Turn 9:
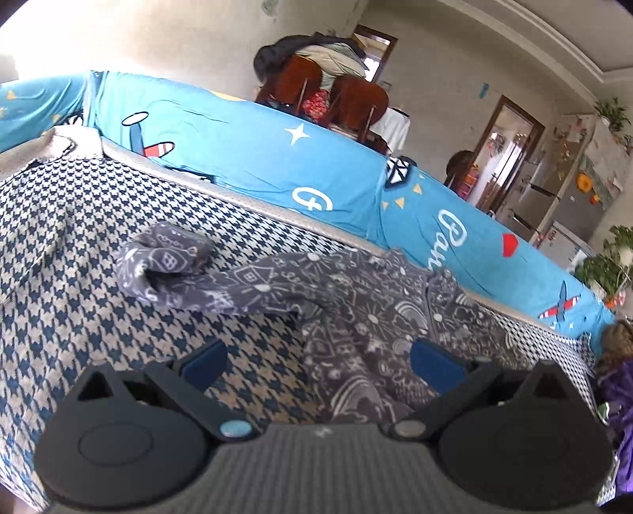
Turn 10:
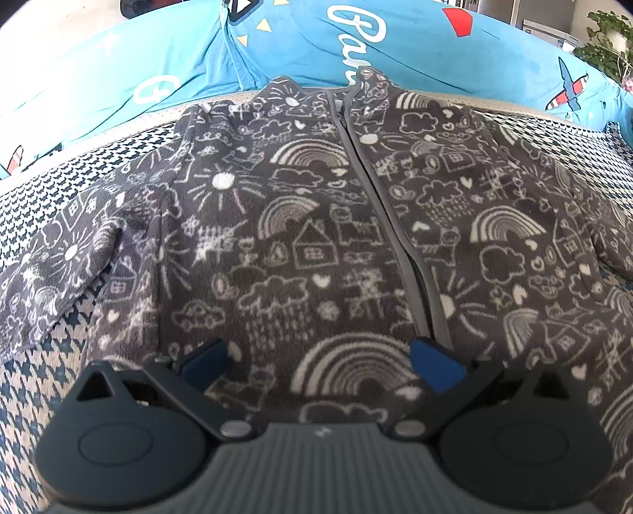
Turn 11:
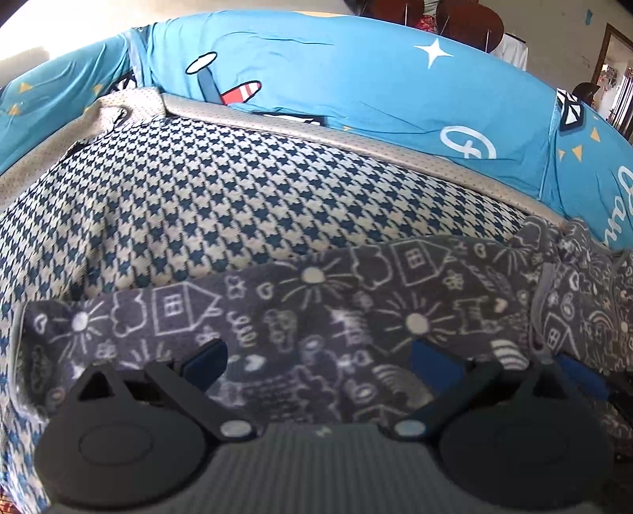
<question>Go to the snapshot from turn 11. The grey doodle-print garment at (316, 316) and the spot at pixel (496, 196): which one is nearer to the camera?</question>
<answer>the grey doodle-print garment at (316, 316)</answer>
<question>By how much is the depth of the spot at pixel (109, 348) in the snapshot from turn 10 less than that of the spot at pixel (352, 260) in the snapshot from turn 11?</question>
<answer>9.8 cm</answer>
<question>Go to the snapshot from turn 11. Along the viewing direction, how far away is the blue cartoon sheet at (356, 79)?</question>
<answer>about 32.8 cm</answer>
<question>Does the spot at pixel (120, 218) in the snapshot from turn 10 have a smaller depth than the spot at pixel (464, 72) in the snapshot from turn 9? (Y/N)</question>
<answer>Y</answer>
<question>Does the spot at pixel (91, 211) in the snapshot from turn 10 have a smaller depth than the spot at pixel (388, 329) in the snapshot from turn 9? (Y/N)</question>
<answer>Y</answer>
